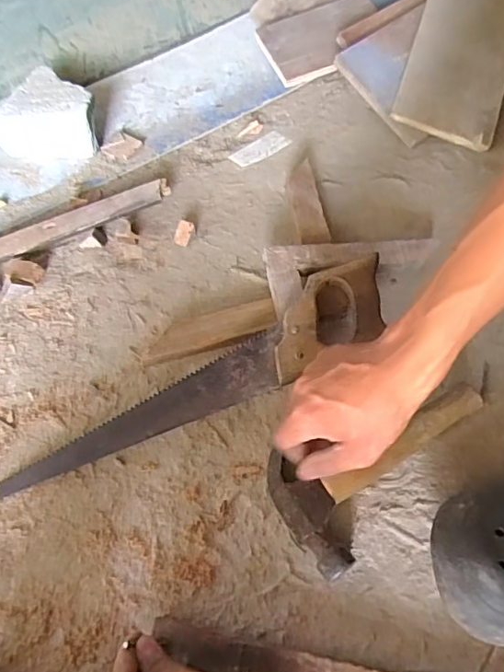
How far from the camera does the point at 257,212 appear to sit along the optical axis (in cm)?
67.1

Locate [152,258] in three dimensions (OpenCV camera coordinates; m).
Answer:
(-0.126, -0.098, 0.639)

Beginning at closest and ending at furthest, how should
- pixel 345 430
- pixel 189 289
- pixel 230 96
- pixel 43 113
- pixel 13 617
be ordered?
pixel 345 430 → pixel 13 617 → pixel 189 289 → pixel 43 113 → pixel 230 96

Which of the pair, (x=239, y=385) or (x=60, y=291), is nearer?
(x=239, y=385)

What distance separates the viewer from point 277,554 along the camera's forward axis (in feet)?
1.50

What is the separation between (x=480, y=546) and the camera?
15.37 inches

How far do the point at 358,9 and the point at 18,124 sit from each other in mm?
584

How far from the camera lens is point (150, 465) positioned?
0.50m

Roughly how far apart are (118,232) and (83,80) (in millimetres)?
354

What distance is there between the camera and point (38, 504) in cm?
48.1

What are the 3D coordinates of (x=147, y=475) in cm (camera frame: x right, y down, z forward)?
(-10.1, 13.4, 49.5)

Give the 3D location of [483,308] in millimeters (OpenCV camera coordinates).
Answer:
(154, -18, 348)

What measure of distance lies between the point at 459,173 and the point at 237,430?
465 millimetres

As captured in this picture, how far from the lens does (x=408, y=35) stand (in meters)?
0.77

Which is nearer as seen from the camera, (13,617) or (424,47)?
(13,617)

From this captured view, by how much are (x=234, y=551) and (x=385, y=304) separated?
1.053 ft

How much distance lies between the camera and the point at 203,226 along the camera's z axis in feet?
2.19

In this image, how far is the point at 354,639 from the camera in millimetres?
421

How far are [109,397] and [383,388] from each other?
0.30 metres

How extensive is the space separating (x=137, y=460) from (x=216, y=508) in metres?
0.09

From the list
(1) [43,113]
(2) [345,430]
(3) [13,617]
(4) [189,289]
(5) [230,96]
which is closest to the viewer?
(2) [345,430]

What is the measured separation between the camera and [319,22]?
0.82m

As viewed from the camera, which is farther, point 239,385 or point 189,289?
point 189,289
